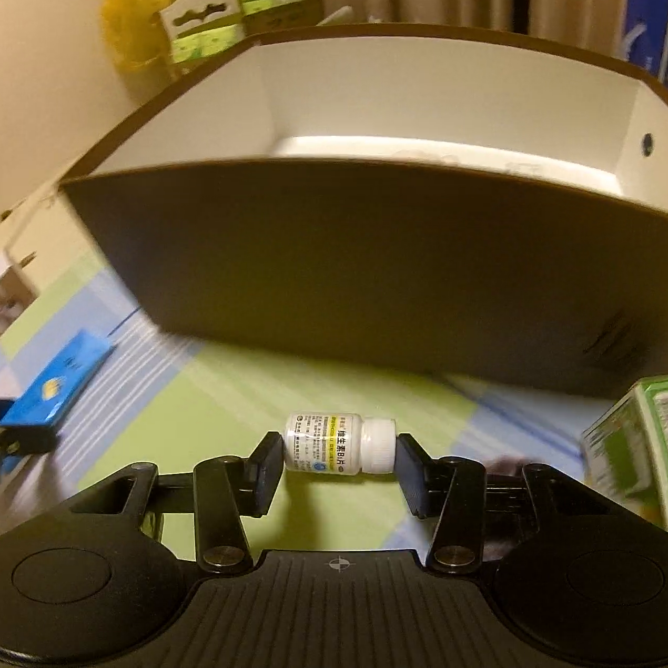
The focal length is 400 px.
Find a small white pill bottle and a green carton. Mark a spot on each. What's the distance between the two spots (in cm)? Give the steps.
Small white pill bottle: pixel (320, 441), depth ≈ 14.0 cm
Green carton: pixel (648, 460), depth ≈ 10.9 cm
Gap across the image ≈ 12.2 cm
Depth gap = 14.0 - 10.9 = 3.1 cm
Distance = √(gap across the image² + depth gap²) = √(12.2² + 3.1²) = 12.6 cm
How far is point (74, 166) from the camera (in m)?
0.146
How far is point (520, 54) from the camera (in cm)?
22.2
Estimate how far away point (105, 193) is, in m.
0.136
